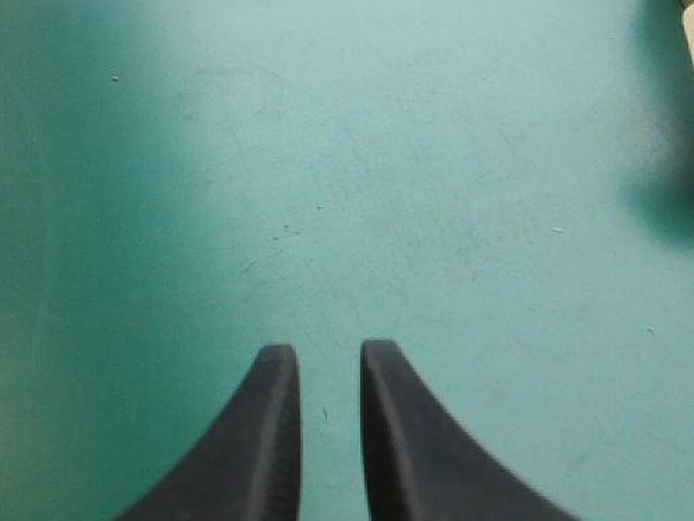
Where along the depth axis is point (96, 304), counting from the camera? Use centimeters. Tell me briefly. 44.8 centimetres from the camera.
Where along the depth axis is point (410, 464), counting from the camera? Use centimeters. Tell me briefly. 8.0 centimetres from the camera.
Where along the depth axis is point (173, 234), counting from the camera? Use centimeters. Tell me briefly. 48.3 centimetres from the camera.
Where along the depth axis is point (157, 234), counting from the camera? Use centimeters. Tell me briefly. 48.3 centimetres from the camera.
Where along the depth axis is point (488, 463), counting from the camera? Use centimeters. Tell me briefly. 8.2 centimetres from the camera.
